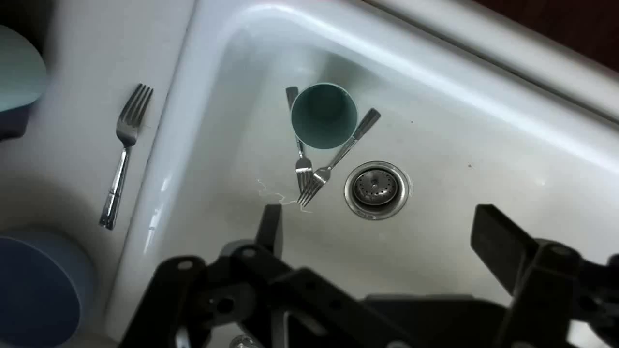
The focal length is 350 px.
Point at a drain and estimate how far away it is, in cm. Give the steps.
Pixel: (375, 188)
Opposite edges: (348, 176), (404, 204)
Size in the image = √((404 - 348)² + (204 - 176)²) = 63 px
Real size ≈ 11.7 cm
Depth = focal length × real size / size in the image = 350 × 11.7 / 63 = 65.0 cm
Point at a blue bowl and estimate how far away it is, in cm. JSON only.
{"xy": [38, 289], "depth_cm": 50.5}
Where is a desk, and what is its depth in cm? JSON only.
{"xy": [77, 145], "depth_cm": 44.4}
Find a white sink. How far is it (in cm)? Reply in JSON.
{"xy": [449, 139], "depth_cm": 59.5}
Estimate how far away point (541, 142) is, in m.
0.405
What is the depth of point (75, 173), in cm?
45.8
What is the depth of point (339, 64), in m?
0.539
